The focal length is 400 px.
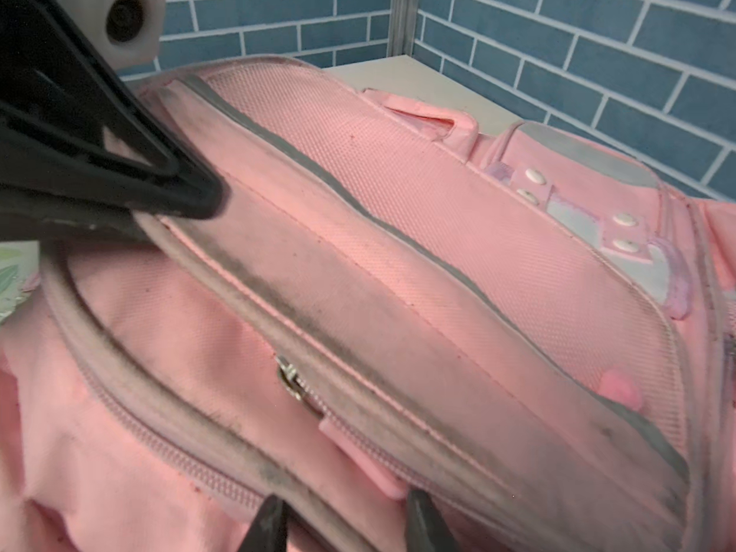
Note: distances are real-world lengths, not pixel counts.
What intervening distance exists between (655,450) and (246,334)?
0.15m

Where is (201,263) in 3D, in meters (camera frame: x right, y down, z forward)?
(-0.042, -0.003, 0.098)

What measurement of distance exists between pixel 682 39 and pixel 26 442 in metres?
0.54

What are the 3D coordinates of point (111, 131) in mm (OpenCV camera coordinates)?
(-69, -36, 103)

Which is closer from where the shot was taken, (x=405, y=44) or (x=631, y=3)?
(x=631, y=3)

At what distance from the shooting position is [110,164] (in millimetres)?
92

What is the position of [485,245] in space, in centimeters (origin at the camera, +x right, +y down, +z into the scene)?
(5.1, -1.2, 18.0)

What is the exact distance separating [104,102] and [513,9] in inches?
22.42

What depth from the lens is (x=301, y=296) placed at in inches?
4.32

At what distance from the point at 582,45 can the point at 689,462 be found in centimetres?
45.4

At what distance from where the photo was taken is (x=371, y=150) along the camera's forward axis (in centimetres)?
17.8

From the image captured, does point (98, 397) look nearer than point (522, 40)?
Yes

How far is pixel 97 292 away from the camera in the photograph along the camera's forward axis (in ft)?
0.33

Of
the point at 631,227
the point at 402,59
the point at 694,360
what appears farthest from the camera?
the point at 402,59

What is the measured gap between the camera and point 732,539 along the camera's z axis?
0.514 feet

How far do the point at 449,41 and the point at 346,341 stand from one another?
651mm

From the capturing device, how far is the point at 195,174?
109 millimetres

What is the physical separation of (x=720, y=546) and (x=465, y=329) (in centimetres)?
12.5

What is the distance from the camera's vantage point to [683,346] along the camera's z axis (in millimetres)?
202

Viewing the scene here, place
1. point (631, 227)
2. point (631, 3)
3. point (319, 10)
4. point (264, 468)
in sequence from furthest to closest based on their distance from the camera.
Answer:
point (319, 10) → point (631, 3) → point (631, 227) → point (264, 468)

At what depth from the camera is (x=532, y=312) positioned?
0.17 meters

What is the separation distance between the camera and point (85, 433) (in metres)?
0.10

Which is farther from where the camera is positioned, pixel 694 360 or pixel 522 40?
pixel 522 40
